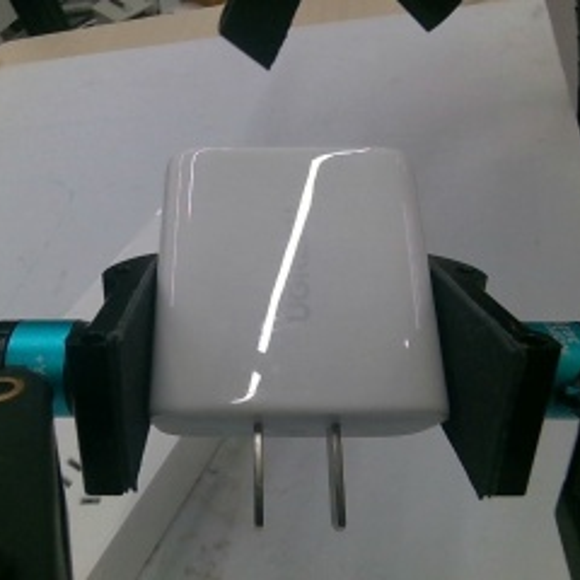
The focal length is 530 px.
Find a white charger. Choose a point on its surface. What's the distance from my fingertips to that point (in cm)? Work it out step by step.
Where the fingertips would meet: pixel (286, 324), depth ≈ 11.4 cm
White charger: pixel (296, 356), depth ≈ 7.5 cm
Ahead = object depth - fingertip depth = 7.5 - 11.4 = -3.9 cm
Right of the fingertips ≈ -0.2 cm
Down from the fingertips ≈ 0.2 cm
Straight-line distance = √(ahead² + right² + down²) = √((-3.9)² + (-0.2)² + 0.2²) = 3.9 cm
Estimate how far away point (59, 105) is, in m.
0.45
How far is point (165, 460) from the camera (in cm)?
18.4
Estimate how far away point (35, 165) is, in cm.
39.5
